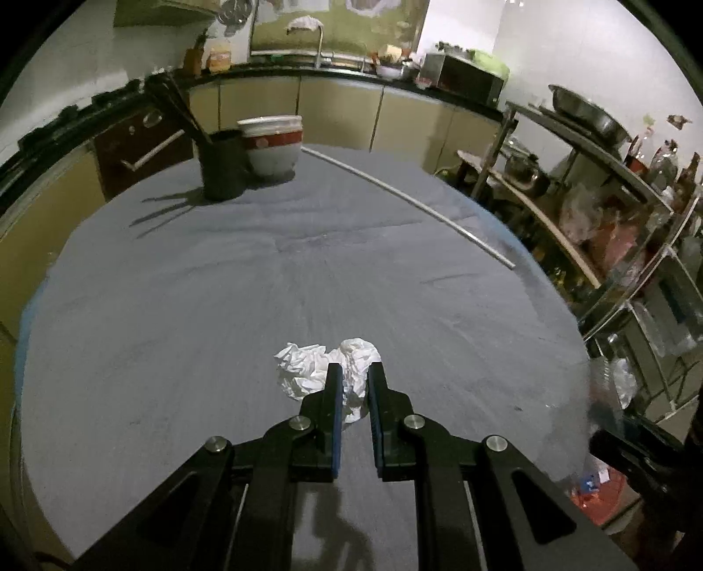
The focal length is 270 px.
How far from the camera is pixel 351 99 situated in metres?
1.105

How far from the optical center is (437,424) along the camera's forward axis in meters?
0.077

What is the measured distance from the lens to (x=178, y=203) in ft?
1.187

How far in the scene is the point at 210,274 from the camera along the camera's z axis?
0.280m

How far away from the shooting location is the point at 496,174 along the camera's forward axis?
0.827 meters

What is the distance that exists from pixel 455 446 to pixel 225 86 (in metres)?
1.589

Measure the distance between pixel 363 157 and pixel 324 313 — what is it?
46.2 centimetres

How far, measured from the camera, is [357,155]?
572 mm

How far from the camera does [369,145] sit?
4.333 ft

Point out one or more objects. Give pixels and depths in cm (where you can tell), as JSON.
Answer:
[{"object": "grey bench", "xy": [220, 308], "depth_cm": 25.5}, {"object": "crumpled white paper wad", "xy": [322, 365]}]

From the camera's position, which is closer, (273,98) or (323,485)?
(323,485)

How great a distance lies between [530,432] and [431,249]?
278 millimetres

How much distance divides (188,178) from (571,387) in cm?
72.1

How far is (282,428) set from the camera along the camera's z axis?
0.077m

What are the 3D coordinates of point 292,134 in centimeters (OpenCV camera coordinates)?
(-9.5, -27.2, 37.4)

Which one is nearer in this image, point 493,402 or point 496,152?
point 493,402

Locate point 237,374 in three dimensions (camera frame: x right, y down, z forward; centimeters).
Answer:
(-9.9, 6.4, 21.5)

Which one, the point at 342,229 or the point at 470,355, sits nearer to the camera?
the point at 470,355
